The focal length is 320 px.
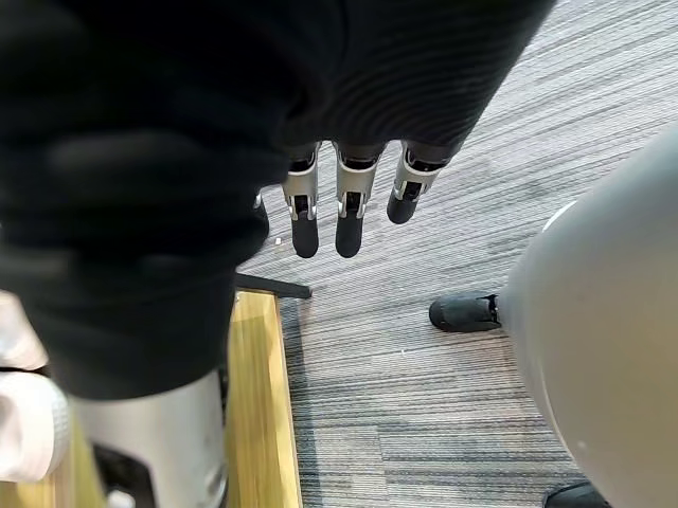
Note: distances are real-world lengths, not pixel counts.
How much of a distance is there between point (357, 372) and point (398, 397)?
0.079m

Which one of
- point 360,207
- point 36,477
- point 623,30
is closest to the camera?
point 360,207

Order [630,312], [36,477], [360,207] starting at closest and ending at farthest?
[630,312], [360,207], [36,477]

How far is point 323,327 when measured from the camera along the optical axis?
592mm

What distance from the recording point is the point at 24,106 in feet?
0.102

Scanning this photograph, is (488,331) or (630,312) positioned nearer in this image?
(630,312)

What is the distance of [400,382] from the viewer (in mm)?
517

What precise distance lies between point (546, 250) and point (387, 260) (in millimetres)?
427

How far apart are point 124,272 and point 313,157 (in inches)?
3.13

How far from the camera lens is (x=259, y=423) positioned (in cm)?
51.4

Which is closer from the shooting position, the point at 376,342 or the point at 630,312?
the point at 630,312

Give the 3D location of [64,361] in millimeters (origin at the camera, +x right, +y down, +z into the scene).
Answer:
(-39, 14, 46)

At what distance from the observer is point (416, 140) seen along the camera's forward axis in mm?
82

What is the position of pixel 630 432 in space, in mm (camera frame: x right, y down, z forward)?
(94, 52, 97)

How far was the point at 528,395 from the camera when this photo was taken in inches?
17.28

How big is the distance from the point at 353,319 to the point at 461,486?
29.3 centimetres

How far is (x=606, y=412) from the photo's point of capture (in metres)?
0.104

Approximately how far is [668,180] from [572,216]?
0.033 m

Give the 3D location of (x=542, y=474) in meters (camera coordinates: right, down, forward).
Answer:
(0.287, 0.281, 0.422)

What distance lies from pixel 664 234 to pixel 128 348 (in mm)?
135

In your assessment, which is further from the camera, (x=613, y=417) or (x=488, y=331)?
(x=488, y=331)

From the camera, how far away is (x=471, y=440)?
46.3 cm

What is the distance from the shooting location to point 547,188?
462 mm
